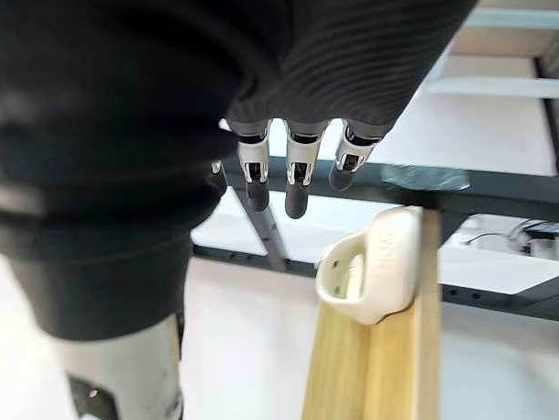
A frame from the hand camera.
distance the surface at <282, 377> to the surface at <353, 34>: 483 mm
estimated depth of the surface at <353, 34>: 52 mm
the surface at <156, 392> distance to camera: 63 mm
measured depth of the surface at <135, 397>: 60 mm
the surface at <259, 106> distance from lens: 74 mm
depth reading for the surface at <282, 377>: 432 mm
